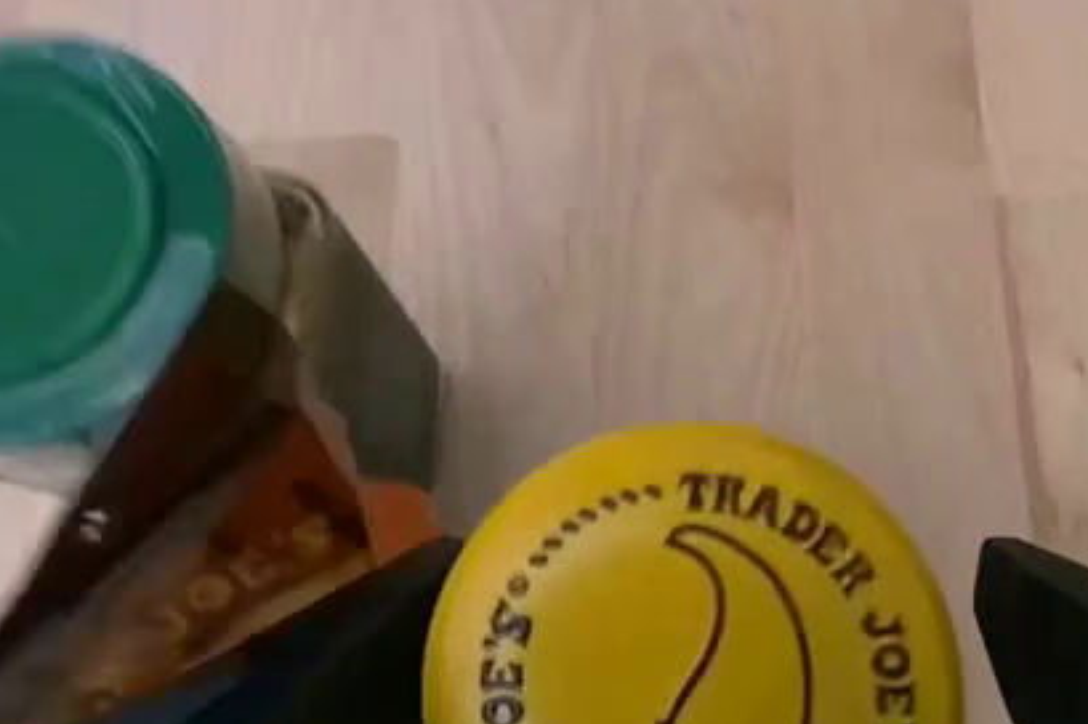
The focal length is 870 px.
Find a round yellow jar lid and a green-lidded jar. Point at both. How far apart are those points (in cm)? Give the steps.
Round yellow jar lid: pixel (690, 669), depth: about 7.3 cm
Green-lidded jar: pixel (19, 240), depth: about 8.3 cm
Difference across the image: about 7.5 cm
Depth difference = 8.3 - 7.3 = 1.0 cm
Straight-line distance = sqrt(difference across the image^2 + depth difference^2) = sqrt(7.5^2 + 1.0^2) = 7.6 cm
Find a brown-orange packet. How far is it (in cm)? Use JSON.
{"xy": [182, 592], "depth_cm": 9.0}
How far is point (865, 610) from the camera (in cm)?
7.4
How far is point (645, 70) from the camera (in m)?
0.208
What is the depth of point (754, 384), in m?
0.191
